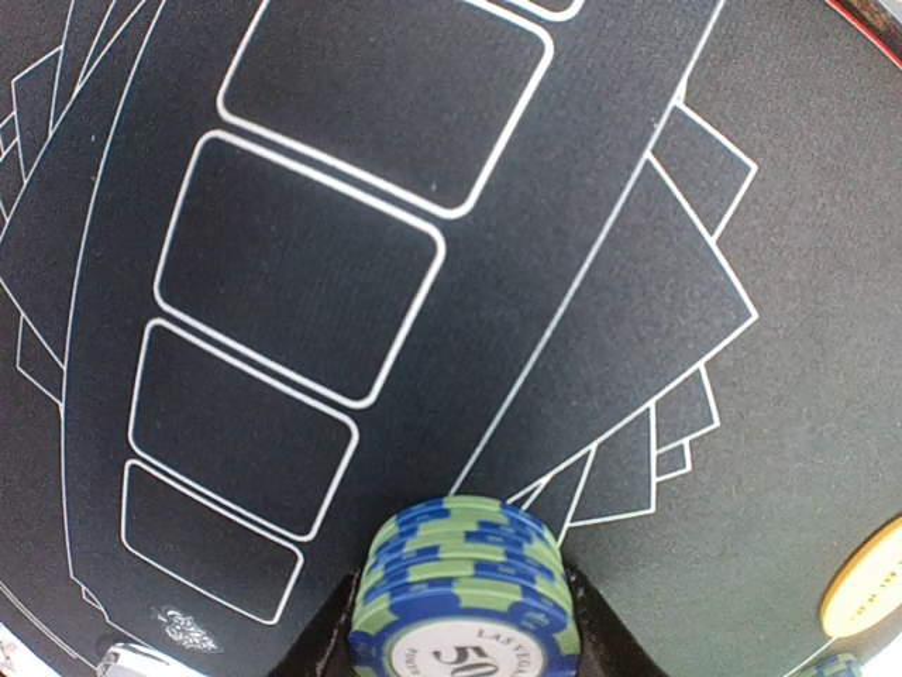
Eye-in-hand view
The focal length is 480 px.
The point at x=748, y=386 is 0.0 inches above the table.
